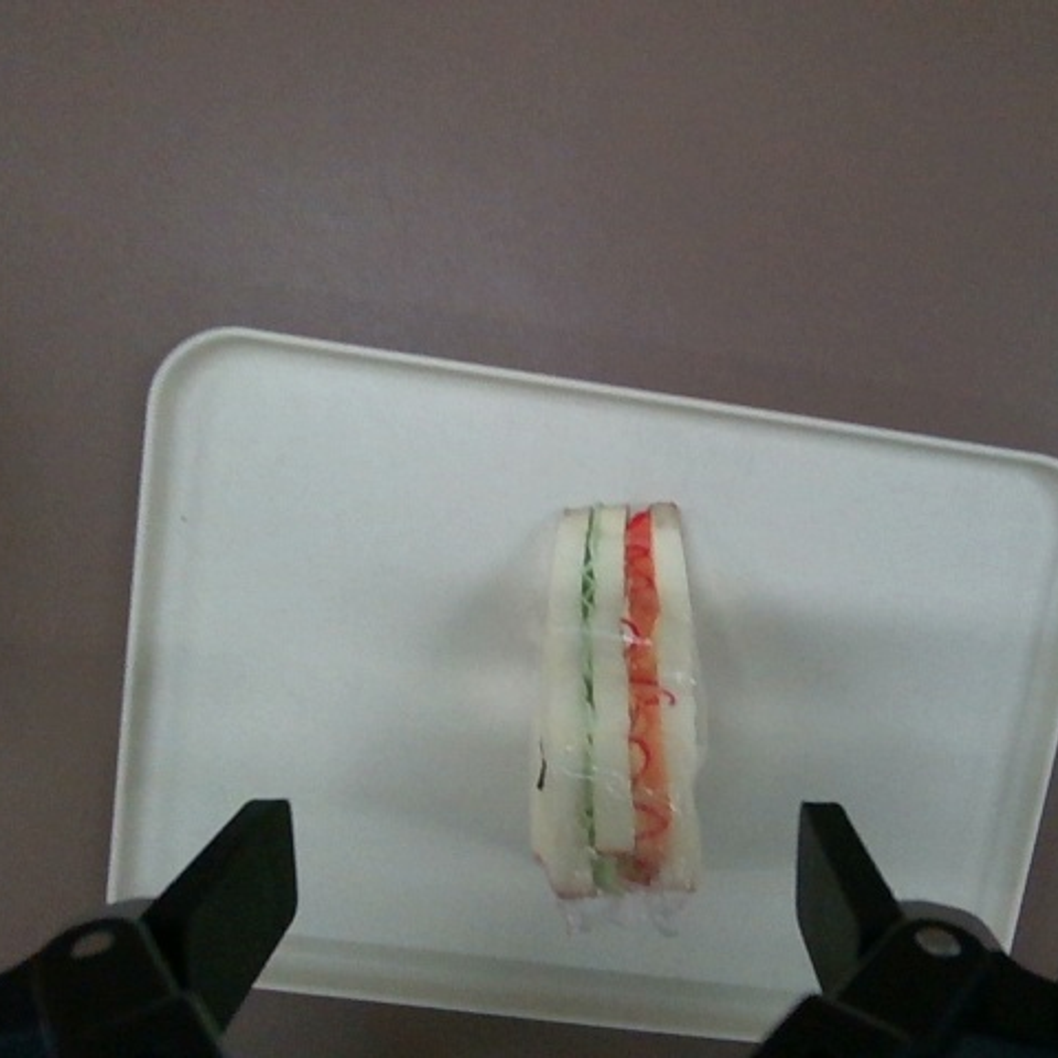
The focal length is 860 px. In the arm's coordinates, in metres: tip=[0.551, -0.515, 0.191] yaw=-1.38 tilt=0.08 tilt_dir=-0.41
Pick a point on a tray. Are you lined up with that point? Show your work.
Tray: at (303, 576)
Where the gripper would land: (562, 652)
Gap right in the image ~ -0.105 m
Gap up in the image ~ 0.021 m
Image right, in the arm's axes = (cos(yaw), sin(yaw)) = (cos(-1.38), sin(-1.38)) = (0.190, -0.982)
Image up, in the arm's axes = (-sin(yaw), cos(yaw)) = (0.982, 0.190)
Move = gap right * image right + gap up * image up = -0.105 * (0.190, -0.982) + 0.021 * (0.982, 0.190) = (0.001, 0.107) m
Goal = tip + move = (0.551, -0.515) + (0.001, 0.107) = (0.552, -0.408) m
Distance to move = sqrt(0.001**2 + 0.107**2) = 0.107 m
Lined up (within 0.02 m)? 0.107 >= 0.02, so no
